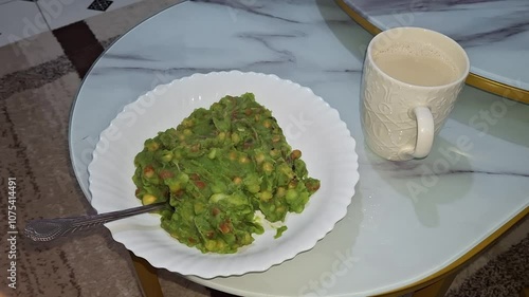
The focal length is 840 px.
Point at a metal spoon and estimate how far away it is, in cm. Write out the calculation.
Position in the image: (80, 222)
Opposite edges: (24, 234), (168, 204)
Size in the image = √((168 - 24)² + (234 - 204)²) = 147 px
Real size ≈ 12.9 cm
Distance = focal length × real size / size in the image = 840 × 12.9 / 147 = 73.7 cm
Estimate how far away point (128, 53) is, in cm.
93.9
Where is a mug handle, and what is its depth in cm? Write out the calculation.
Position in the image: (423, 132)
Opposite edges: (422, 156), (424, 107)
Size in the image = √((424 - 422)² + (156 - 107)²) = 49 px
Real size ≈ 4.4 cm
Distance = focal length × real size / size in the image = 840 × 4.4 / 49 = 75.4 cm
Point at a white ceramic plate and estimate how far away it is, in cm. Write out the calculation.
Position in the image: (179, 105)
Opposite edges: (90, 181), (357, 158)
Size in the image = √((357 - 90)² + (181 - 158)²) = 268 px
Real size ≈ 24.9 cm
Distance = focal length × real size / size in the image = 840 × 24.9 / 268 = 78.0 cm
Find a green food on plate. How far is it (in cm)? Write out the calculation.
Position in the image: (223, 175)
Opposite edges: (137, 186), (304, 165)
Size in the image = √((304 - 137)² + (186 - 165)²) = 168 px
Real size ≈ 15.0 cm
Distance = focal length × real size / size in the image = 840 × 15.0 / 168 = 75.0 cm
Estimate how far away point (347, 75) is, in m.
0.921
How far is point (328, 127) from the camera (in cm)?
80.6
